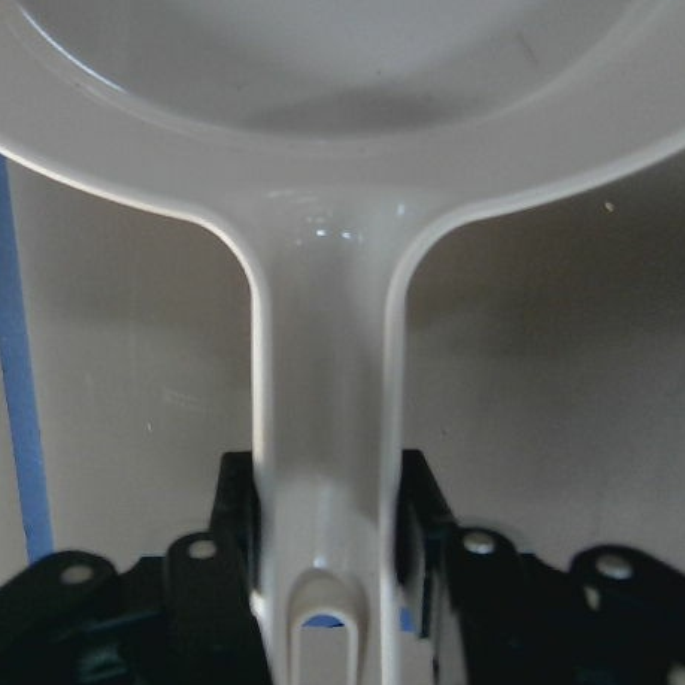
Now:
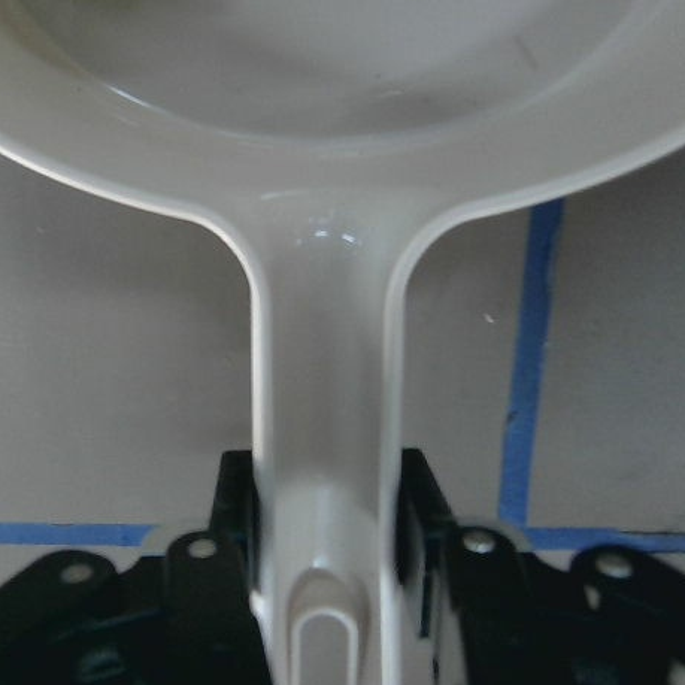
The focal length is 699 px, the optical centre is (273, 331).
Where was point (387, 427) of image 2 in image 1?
moved
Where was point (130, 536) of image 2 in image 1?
hidden
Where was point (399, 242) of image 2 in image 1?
moved
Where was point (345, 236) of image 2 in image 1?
moved
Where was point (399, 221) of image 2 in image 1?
moved
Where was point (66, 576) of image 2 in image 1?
on the gripper
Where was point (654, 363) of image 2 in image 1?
out of view
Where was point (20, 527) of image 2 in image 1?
hidden
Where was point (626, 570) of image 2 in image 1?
on the gripper
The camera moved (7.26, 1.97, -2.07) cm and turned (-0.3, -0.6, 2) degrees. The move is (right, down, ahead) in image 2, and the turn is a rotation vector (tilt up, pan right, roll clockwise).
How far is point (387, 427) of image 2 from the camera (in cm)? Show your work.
Match in image 1: it moved, so can't triangulate
Depth ≈ 14.2 cm
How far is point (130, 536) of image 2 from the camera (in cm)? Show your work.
Match in image 1: hidden, so can't triangulate
Depth ≈ 26.6 cm
